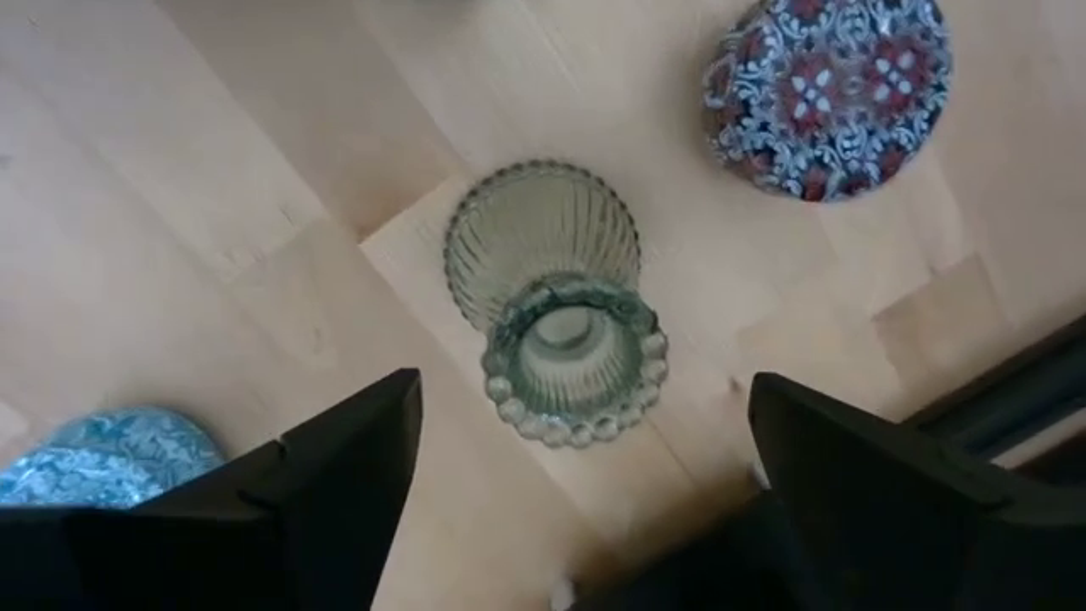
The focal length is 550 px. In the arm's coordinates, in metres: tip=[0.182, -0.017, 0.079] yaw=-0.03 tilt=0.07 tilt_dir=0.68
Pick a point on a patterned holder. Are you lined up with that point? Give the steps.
Patterned holder: pixel (827, 75)
Going straight down, the gripper lands at: (582, 363)
Offset right in the image ≈ 0.069 m
Offset up in the image ≈ 0.065 m
Image right, in the arm's axes = (cos(yaw), sin(yaw)) = (cos(-0.03), sin(-0.03)) = (1.000, -0.030)
Image up, in the arm's axes = (-sin(yaw), cos(yaw)) = (0.030, 1.000)
Move = offset right · image right + offset up · image up = 0.069 · (1.000, -0.030) + 0.065 · (0.030, 1.000) = (0.071, 0.063) m
Target = tip + move = (0.182, -0.017) + (0.071, 0.063) = (0.253, 0.046) m
Length of the move = √(0.071² + 0.063²) = 0.095 m
Lined up (within 0.02 m)? 0.095 ≥ 0.02, so no
